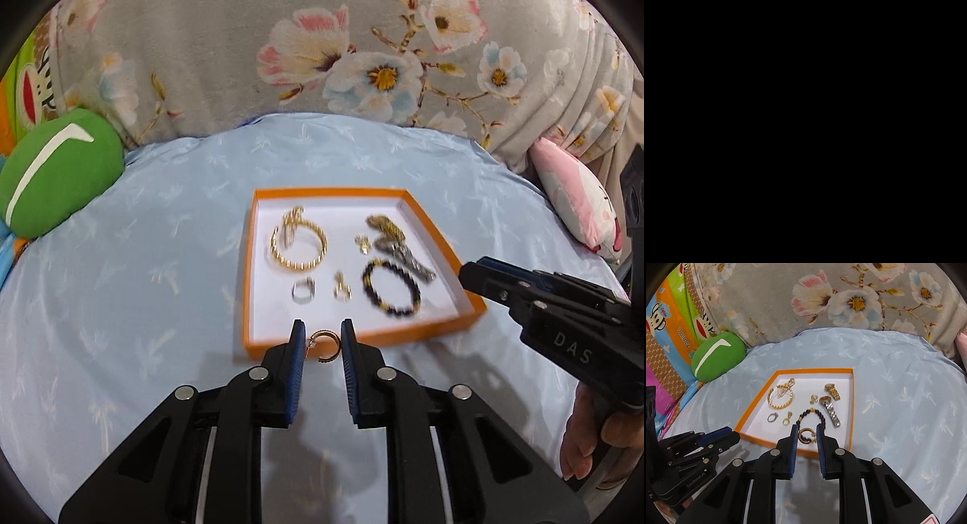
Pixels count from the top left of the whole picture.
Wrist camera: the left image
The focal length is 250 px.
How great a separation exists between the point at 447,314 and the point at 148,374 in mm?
277

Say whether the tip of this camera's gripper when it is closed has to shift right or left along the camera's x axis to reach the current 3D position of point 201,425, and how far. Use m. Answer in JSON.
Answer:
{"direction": "left", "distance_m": 0.037}

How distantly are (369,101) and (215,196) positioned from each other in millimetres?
387

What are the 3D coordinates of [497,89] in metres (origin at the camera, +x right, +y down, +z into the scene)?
(0.440, -0.432, 0.384)

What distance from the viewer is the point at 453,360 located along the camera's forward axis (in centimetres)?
18.3

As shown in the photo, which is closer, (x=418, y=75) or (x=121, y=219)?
(x=121, y=219)

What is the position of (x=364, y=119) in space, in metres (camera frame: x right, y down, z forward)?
(0.096, -0.327, 0.493)

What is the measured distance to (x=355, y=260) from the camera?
0.855ft

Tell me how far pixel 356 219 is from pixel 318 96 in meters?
0.332

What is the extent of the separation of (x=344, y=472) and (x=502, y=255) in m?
0.338

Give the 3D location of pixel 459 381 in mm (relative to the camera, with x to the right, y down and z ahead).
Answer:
(116, 101, 168)

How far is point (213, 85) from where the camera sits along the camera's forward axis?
0.375 meters

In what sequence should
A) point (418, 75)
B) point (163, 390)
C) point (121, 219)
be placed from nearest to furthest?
point (163, 390) < point (121, 219) < point (418, 75)

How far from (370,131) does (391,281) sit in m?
0.357

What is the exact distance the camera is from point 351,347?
9.8 centimetres

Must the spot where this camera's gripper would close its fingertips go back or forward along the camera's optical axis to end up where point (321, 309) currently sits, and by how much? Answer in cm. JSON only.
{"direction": "forward", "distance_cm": 8.4}

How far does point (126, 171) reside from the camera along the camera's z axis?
0.375 metres

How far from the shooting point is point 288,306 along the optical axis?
214 millimetres

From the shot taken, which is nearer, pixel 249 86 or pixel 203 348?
pixel 203 348

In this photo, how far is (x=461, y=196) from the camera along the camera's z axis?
0.378 metres

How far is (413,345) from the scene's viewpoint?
194 millimetres

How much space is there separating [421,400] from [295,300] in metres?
0.165

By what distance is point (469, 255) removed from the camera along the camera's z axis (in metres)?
0.285

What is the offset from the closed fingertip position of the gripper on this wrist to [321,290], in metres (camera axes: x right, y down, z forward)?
(-0.001, -0.007, 0.098)

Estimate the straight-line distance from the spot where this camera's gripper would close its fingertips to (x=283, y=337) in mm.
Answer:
74

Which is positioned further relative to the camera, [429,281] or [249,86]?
[249,86]

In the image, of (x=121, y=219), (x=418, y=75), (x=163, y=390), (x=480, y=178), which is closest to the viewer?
(x=163, y=390)
